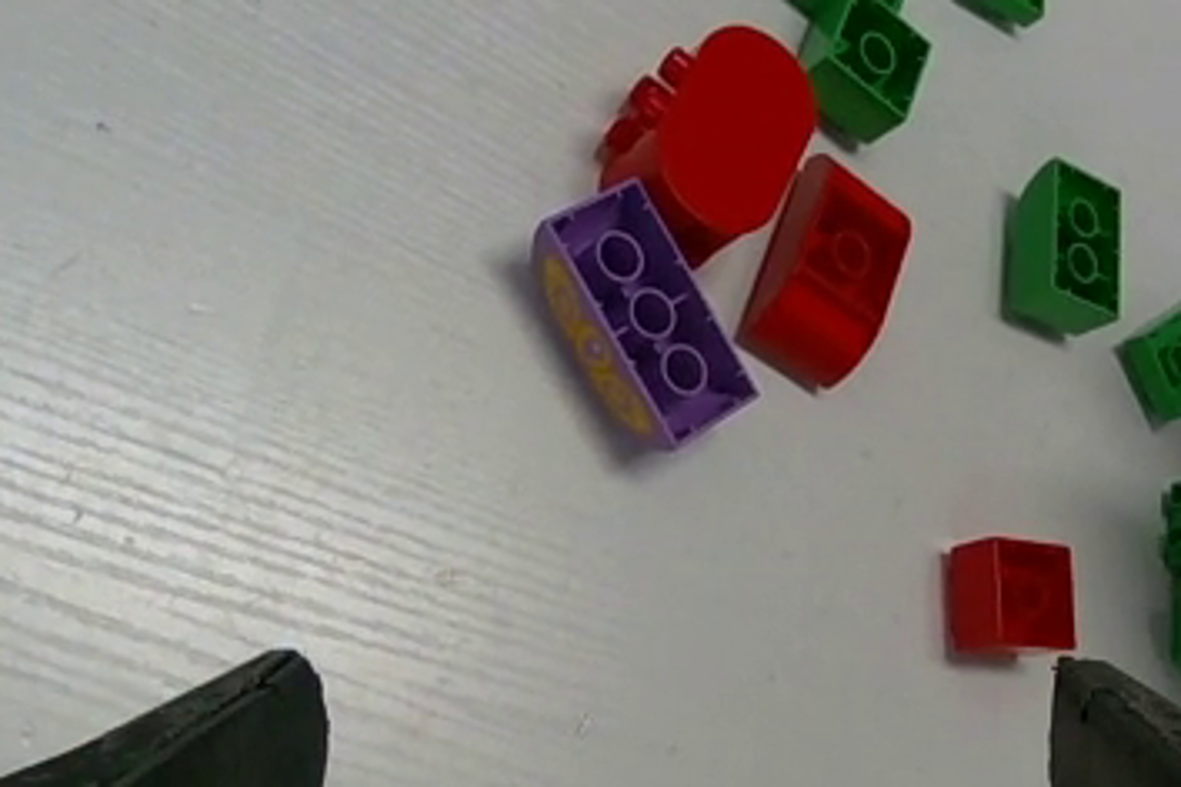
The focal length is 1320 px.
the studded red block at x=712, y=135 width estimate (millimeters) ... 46
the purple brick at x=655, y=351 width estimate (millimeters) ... 36
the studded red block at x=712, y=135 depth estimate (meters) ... 0.333
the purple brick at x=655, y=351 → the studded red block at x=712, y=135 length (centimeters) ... 5.7
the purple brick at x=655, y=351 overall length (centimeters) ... 6.3
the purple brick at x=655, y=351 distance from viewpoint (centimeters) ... 33.2
